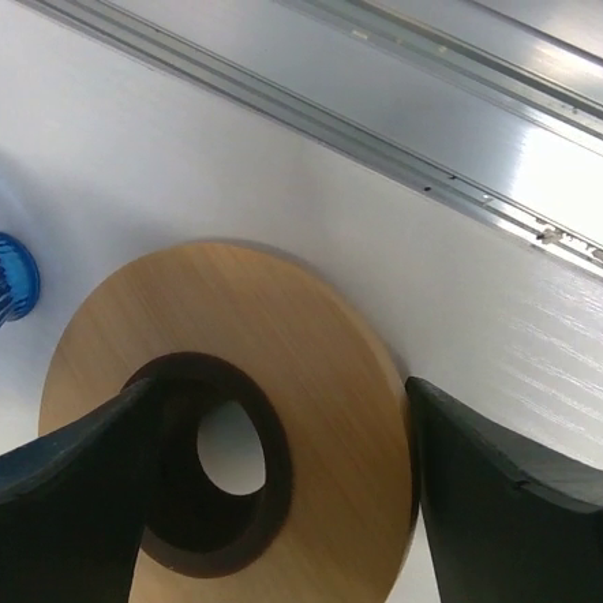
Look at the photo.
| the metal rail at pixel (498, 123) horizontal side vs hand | Right |
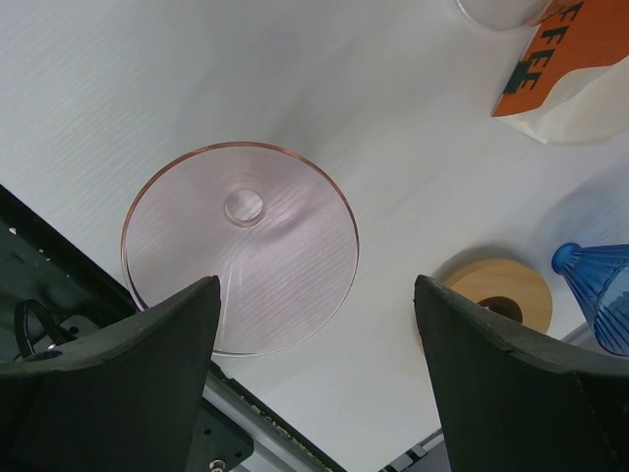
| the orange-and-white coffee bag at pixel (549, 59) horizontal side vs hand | Right |
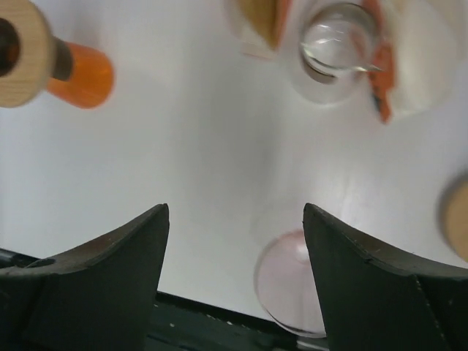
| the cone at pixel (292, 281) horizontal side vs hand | Right |
